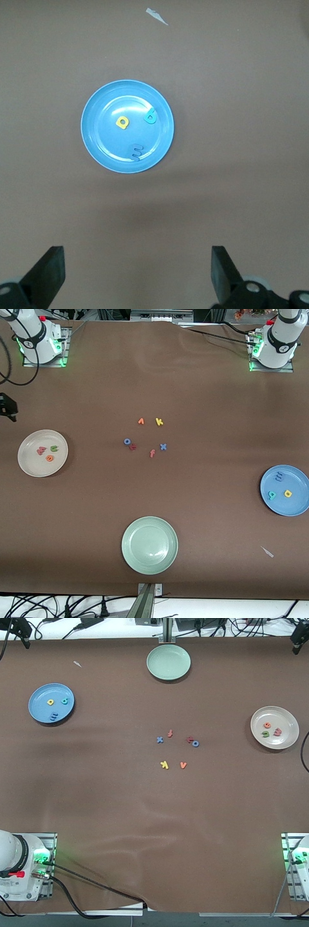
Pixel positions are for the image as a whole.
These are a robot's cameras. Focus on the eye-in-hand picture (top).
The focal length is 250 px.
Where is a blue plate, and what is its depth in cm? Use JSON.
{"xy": [93, 132], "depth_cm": 54.1}
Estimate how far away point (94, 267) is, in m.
0.597
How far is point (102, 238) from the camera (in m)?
0.587
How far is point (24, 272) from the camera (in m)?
0.599
